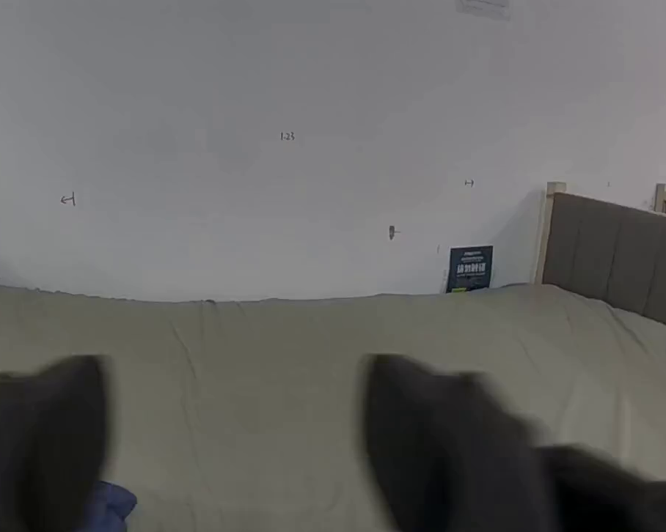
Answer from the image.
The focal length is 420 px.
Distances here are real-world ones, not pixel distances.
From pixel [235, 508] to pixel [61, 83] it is 113 cm.
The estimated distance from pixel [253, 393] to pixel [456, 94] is 106 cm.
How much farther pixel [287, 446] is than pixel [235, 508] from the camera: 13 cm.
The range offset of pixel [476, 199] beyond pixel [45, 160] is 39 cm.
